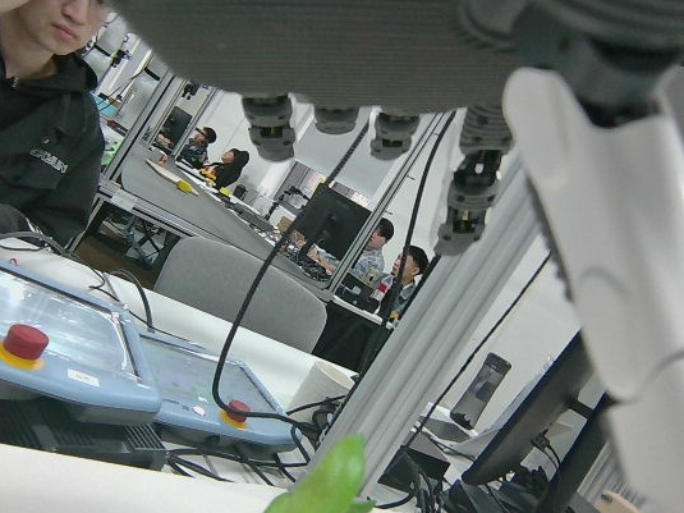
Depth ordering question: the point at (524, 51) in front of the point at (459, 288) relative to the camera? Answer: Yes.
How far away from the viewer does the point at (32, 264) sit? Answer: Approx. 923 mm.
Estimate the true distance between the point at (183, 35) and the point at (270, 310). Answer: Approx. 1308 mm.
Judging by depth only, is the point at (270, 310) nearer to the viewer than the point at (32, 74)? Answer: No.
